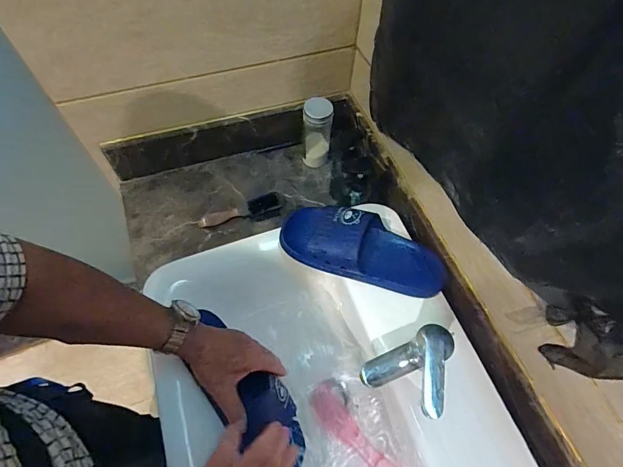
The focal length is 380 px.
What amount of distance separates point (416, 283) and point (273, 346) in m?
0.25

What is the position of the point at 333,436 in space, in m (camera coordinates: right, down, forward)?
(0.034, 0.301, 0.586)

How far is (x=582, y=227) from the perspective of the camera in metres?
0.31

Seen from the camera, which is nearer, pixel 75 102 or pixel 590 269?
pixel 590 269

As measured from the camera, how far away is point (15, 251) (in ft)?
1.15

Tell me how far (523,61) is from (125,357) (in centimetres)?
133.1

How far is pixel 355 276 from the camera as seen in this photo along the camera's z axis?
1.936ft

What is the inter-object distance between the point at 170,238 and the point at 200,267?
0.534 feet

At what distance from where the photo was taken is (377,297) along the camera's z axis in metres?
0.64

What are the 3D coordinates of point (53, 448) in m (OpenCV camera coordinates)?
(-0.213, 0.177, 0.334)

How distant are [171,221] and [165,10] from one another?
0.37 metres

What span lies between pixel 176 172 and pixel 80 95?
225 millimetres

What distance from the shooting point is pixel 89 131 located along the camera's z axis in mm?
685

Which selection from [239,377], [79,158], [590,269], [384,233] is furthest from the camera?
[79,158]

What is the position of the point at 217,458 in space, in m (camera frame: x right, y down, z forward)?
(-0.104, 0.250, 0.445)

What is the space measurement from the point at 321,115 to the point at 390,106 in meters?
0.17

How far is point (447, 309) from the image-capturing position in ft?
1.95

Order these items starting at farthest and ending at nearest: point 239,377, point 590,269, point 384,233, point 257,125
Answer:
point 257,125 > point 384,233 > point 239,377 > point 590,269

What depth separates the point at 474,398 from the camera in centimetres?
57.6

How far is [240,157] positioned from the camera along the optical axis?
0.84 meters

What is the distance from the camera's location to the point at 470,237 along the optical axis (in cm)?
62.2

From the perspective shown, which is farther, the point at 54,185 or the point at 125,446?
the point at 125,446

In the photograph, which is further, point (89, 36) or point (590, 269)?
point (89, 36)
